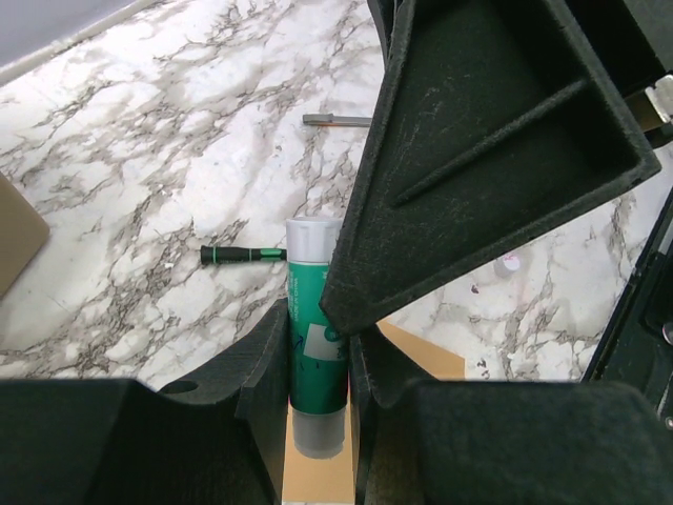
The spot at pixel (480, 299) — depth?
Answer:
44.4cm
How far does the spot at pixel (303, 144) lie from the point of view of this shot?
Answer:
49.6cm
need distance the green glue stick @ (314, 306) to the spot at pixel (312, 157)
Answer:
39.4cm
